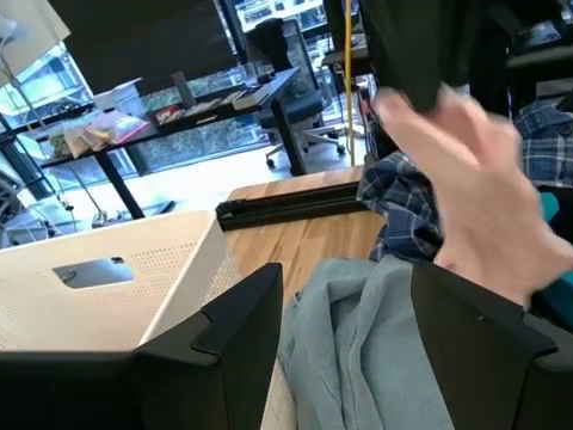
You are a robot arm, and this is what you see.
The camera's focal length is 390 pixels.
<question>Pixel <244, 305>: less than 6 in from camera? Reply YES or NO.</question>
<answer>YES</answer>
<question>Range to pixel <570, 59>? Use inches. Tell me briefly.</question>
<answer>About 27.9 in.</answer>
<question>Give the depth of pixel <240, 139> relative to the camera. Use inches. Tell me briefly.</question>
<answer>Roughly 139.6 in from the viewpoint.</answer>
